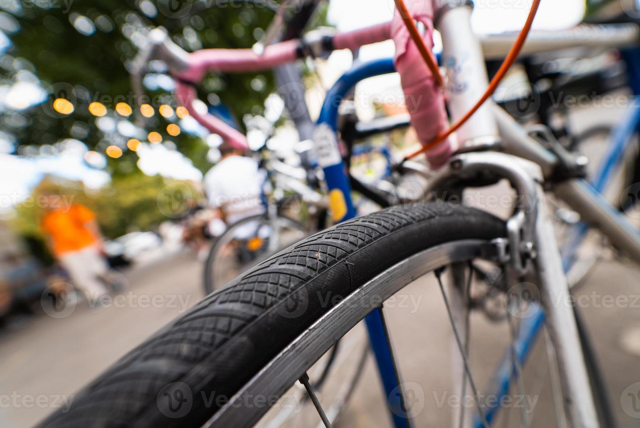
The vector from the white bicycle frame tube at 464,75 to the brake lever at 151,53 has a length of 34.4cm.
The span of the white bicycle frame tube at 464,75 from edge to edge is 3.0cm.
